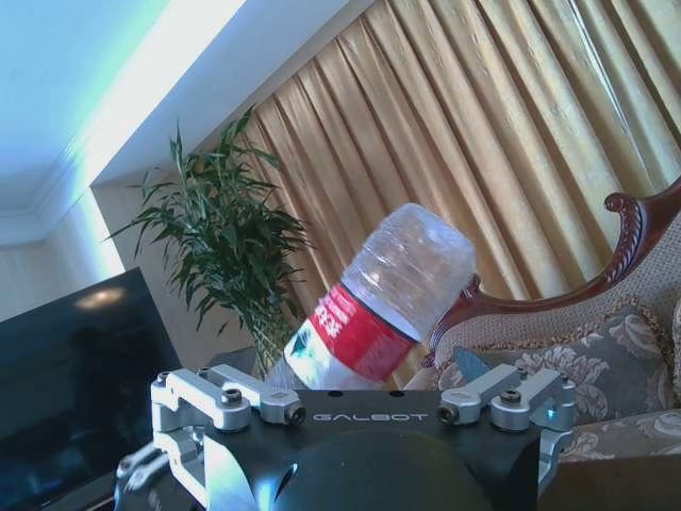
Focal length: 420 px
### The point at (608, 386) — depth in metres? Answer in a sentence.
The point at (608, 386) appears at a camera distance of 1.18 m.

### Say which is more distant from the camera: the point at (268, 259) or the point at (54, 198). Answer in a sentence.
Comparing how far the point at (268, 259) and the point at (54, 198) are from the camera, the farther is the point at (54, 198).

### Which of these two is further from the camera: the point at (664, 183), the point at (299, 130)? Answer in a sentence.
Between the point at (664, 183) and the point at (299, 130), the one lying at greater depth is the point at (299, 130).

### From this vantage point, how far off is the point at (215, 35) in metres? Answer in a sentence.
In camera coordinates, the point at (215, 35) has a depth of 1.77 m.

